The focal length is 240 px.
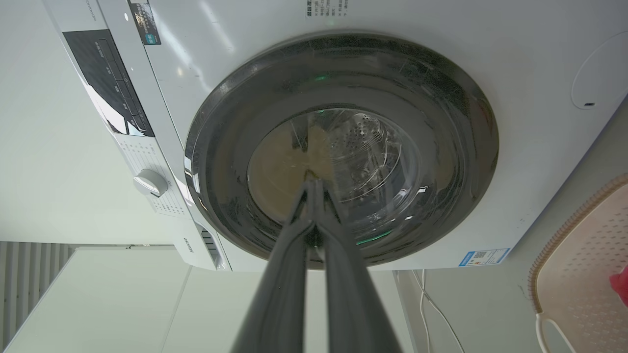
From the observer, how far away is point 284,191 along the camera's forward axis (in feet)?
1.565

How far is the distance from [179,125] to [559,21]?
0.551m

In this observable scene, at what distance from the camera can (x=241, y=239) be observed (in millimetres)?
474

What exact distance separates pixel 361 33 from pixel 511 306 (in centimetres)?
78.5

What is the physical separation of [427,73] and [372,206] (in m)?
0.297

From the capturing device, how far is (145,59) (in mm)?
326

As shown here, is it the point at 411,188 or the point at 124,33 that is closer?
the point at 124,33

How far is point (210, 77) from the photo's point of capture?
1.070ft

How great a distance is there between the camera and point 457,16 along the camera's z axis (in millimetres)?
291

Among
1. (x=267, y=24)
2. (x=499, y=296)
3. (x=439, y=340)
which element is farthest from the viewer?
(x=439, y=340)

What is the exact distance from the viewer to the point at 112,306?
131.6cm

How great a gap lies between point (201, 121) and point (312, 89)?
15.1 cm

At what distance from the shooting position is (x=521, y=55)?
12.59 inches

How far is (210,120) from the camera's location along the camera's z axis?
0.317 metres

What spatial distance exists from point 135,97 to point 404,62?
14.95 inches

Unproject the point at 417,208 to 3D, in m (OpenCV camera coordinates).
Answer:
(0.199, 0.066, 0.454)

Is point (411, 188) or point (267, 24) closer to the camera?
point (267, 24)

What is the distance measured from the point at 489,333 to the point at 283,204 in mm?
765

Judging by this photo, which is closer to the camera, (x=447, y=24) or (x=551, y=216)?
(x=447, y=24)

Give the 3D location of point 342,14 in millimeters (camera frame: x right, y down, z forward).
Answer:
(37, -187, 283)

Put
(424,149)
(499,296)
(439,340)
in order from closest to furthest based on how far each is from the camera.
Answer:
(424,149) → (499,296) → (439,340)

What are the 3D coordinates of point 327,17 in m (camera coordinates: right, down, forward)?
(0.019, -0.184, 0.285)

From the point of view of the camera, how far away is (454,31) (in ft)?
0.984
